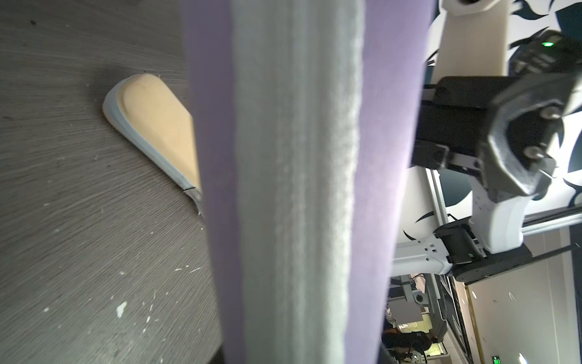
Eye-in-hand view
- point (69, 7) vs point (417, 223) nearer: Point (69, 7).
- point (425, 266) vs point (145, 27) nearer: Point (145, 27).
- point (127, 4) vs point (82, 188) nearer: Point (82, 188).
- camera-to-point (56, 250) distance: 17 centimetres.
